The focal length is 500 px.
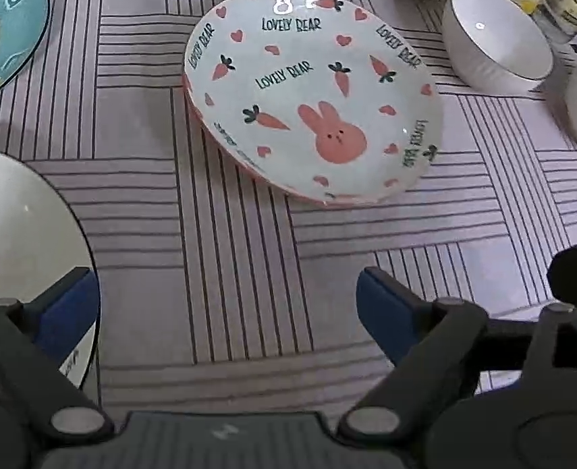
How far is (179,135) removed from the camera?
34.6cm

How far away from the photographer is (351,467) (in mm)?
57

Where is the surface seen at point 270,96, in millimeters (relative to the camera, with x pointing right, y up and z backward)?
(-12, 104, -372)

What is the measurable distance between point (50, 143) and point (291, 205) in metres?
0.17

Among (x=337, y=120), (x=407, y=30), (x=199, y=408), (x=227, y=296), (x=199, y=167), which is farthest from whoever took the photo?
(x=407, y=30)

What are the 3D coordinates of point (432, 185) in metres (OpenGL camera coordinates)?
(0.115, 0.036, -0.390)

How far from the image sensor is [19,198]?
28.0 centimetres

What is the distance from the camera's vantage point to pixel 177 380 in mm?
280

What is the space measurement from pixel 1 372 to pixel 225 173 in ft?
0.93

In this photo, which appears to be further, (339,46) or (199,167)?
(339,46)

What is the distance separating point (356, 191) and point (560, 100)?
1.026 feet

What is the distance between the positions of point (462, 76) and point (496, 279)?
19.0 centimetres

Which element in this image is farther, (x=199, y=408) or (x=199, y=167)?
(x=199, y=167)

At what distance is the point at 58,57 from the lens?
0.34m

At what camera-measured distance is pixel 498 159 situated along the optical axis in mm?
423

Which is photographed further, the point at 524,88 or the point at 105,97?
the point at 524,88

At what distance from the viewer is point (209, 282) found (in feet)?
1.01

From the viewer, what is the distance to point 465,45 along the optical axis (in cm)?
39.5

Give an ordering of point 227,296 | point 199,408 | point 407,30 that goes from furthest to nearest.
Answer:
point 407,30 → point 227,296 → point 199,408

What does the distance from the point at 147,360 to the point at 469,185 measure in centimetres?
28.2

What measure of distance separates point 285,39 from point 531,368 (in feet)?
1.23

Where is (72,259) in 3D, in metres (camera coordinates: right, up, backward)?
(-0.122, -0.017, -0.271)

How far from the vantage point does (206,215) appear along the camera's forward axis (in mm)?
327
